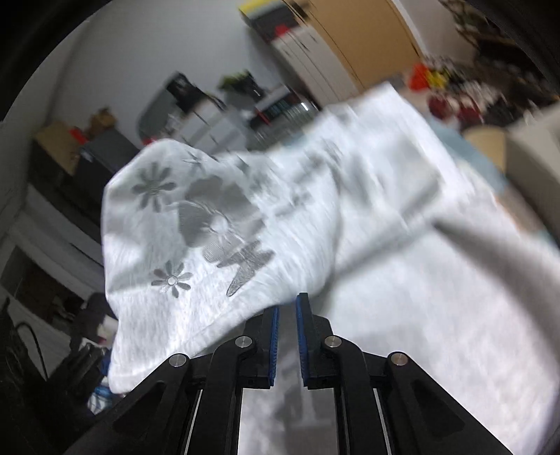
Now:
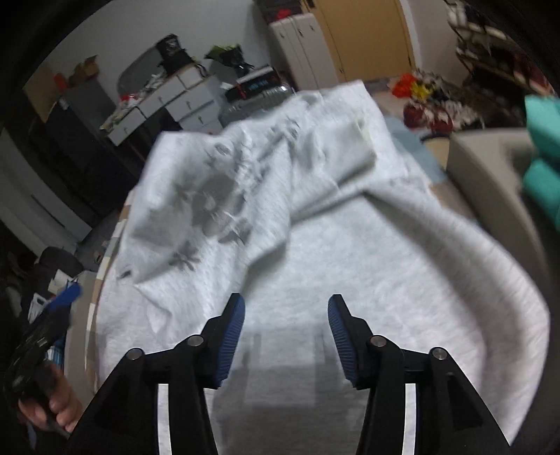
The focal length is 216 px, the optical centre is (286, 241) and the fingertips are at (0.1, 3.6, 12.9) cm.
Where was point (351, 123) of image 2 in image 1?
[401, 138]
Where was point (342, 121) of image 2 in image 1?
[386, 137]
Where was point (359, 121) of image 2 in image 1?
[409, 135]
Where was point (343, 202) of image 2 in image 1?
[412, 238]
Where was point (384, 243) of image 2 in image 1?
[463, 284]
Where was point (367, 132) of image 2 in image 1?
[420, 147]
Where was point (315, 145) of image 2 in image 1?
[365, 170]
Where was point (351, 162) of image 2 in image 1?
[414, 188]
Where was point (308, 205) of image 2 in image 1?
[370, 245]
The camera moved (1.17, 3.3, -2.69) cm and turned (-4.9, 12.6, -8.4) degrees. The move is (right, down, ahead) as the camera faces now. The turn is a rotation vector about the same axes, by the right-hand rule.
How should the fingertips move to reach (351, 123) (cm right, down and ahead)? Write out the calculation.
Same point in image 1: (401, 138)
Lens distortion: too large to triangulate
Depth ≈ 23.5 cm
Right of the camera ≈ 8.3 cm
Down from the camera ≈ -15.0 cm
Offset = (right, down, depth) − fingertips = (8.3, -15.0, 23.5) − (0.1, 3.6, 12.9) = (8.2, -18.6, 10.6) cm
Is that point where the fingertips would close? no
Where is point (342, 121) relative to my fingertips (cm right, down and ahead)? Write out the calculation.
Same point in image 1: (386, 137)
Lens distortion: too large to triangulate
Depth ≈ 24.5 cm
Right of the camera ≈ 7.3 cm
Down from the camera ≈ -15.7 cm
Offset = (right, down, depth) − fingertips = (7.3, -15.7, 24.5) − (0.1, 3.6, 12.9) = (7.2, -19.3, 11.6) cm
Is that point where the fingertips would close? no
